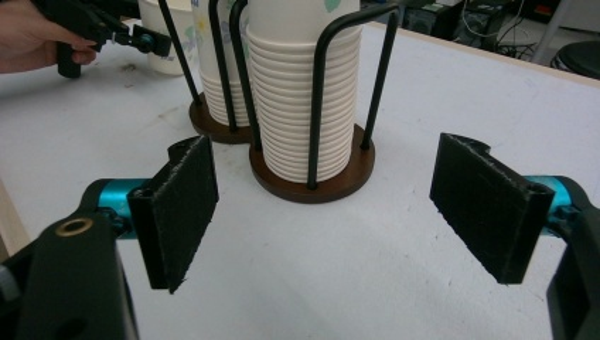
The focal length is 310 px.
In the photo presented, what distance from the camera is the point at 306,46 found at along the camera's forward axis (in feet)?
0.538

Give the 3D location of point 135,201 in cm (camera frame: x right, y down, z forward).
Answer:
(-3.7, 0.7, 6.9)

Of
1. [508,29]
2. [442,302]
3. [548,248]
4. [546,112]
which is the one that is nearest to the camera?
[442,302]

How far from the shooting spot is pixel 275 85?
0.184 m

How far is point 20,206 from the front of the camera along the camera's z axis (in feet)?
0.788

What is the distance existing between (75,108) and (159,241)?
0.360 metres

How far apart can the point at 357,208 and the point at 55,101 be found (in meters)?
0.366

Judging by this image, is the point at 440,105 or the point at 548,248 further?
the point at 440,105

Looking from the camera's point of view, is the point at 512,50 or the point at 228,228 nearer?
the point at 228,228

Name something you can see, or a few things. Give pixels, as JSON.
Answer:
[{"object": "brown wooden two-ring cup holder", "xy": [312, 186]}]

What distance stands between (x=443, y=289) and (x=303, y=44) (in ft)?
0.537

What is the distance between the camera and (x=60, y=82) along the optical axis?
38.9 cm

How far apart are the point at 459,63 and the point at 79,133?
17.73 inches

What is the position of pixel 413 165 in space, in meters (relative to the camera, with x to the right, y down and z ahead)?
(0.098, -0.004, 0.263)

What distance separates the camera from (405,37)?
464 millimetres

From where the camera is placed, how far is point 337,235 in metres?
0.214

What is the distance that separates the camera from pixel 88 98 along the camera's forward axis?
0.358 metres

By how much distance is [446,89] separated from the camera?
35.1cm
